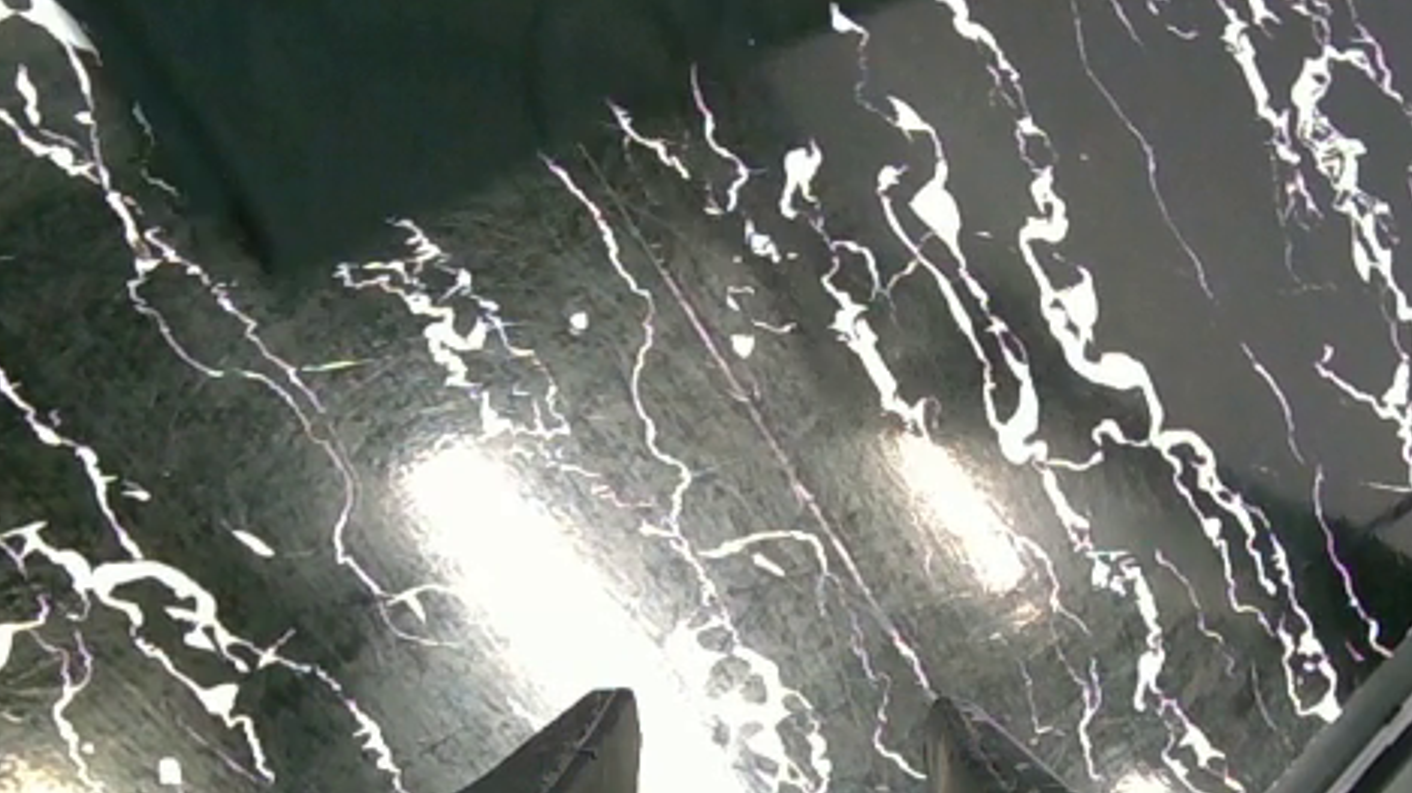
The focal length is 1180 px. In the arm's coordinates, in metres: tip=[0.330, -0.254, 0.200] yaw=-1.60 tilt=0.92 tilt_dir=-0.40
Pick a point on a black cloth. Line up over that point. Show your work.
Black cloth: at (351, 28)
Spot straight below the gripper: (481, 625)
Gap right in the image ≈ -0.034 m
Gap up in the image ≈ 0.150 m
Image right, in the arm's axes = (cos(yaw), sin(yaw)) = (cos(-1.60), sin(-1.60)) = (-0.029, -1.000)
Image up, in the arm's axes = (-sin(yaw), cos(yaw)) = (1.000, -0.029)
Move = gap right × image right + gap up × image up = -0.034 × (-0.029, -1.000) + 0.150 × (1.000, -0.029) = (0.151, 0.030) m
New position = tip + move = (0.330, -0.254) + (0.151, 0.030) = (0.481, -0.224) m
Length of the move = √(0.151² + 0.030²) = 0.154 m
Lined up before moving (within 0.02 m)? 0.154 ≥ 0.02, so no
